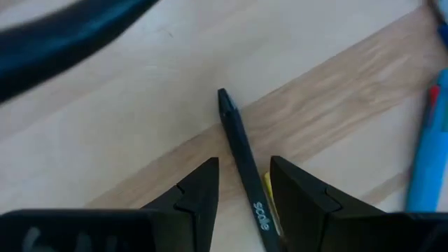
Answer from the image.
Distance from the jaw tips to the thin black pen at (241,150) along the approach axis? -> Approx. 1.3 centimetres.
